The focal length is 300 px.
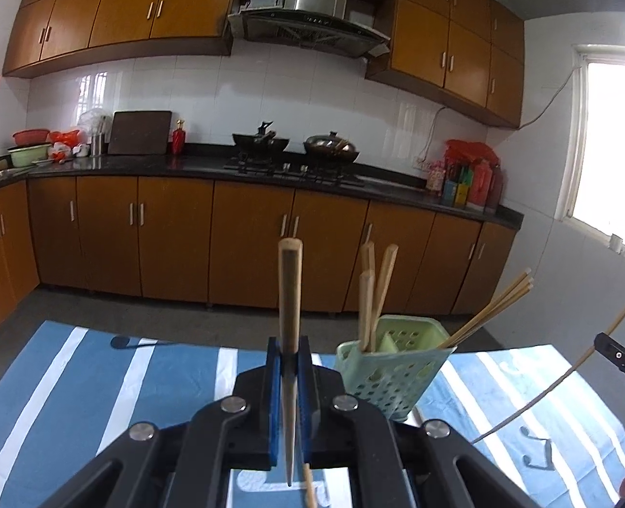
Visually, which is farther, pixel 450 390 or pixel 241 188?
pixel 241 188

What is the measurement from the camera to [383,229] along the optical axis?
150.4 centimetres

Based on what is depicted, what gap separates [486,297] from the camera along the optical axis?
183.8cm

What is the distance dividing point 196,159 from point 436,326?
153.7 cm

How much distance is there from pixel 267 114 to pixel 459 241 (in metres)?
1.390

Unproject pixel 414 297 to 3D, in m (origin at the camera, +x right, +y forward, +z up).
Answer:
(0.620, 1.713, -0.252)

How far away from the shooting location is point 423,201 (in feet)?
5.016

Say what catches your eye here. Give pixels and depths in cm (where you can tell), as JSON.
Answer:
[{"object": "blue striped cloth", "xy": [63, 418], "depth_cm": 21.9}, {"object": "pale green perforated utensil holder", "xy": [391, 370], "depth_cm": 29.2}, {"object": "dark countertop", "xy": [203, 164]}, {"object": "range hood", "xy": [314, 7]}]

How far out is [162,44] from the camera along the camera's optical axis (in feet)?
3.851

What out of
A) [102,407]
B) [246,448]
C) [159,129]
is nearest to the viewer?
[246,448]

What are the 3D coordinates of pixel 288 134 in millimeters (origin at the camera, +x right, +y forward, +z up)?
(-140, 1754, 749)

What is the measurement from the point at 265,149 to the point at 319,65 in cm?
76.5

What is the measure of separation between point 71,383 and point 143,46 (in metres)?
1.738

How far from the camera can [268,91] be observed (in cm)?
162.9

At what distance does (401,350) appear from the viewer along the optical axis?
1.164 ft

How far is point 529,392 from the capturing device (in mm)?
435

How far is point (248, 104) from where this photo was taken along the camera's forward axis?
163.9cm

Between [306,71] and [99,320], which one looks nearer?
[99,320]
